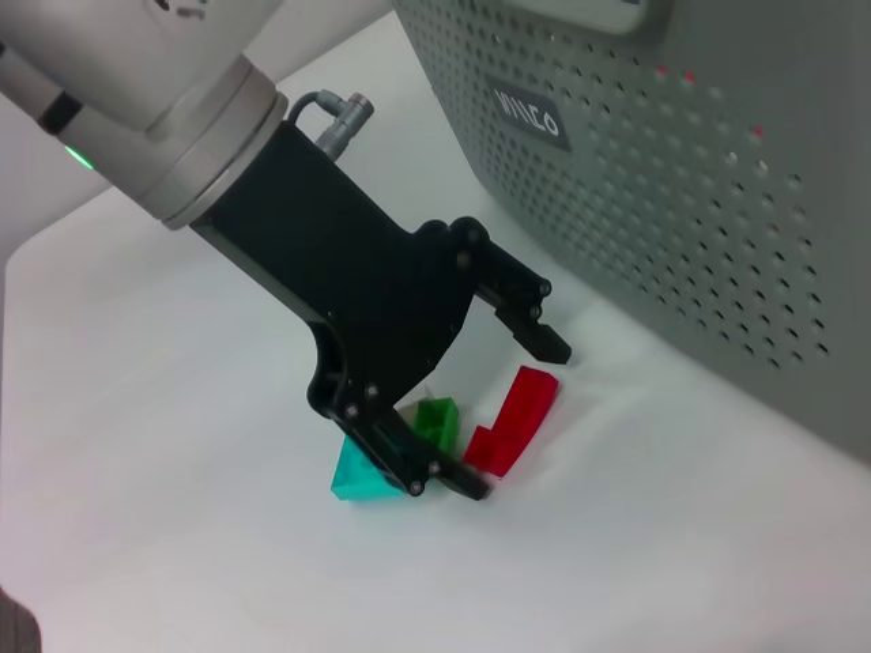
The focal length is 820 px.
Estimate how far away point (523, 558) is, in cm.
29.9
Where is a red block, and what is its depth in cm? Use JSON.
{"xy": [494, 449], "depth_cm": 32.4}
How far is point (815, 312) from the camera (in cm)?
22.5
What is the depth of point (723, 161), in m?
0.215
